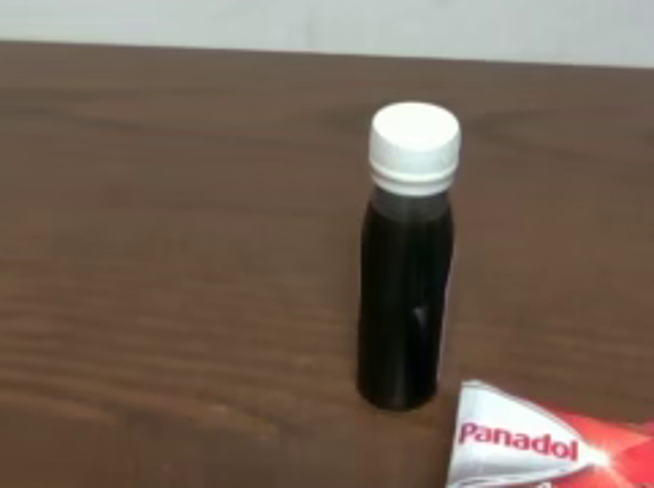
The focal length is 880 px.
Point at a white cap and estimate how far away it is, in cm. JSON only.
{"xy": [416, 134], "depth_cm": 28.6}
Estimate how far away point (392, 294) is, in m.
0.308
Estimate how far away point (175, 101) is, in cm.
55.4
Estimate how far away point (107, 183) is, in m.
0.474
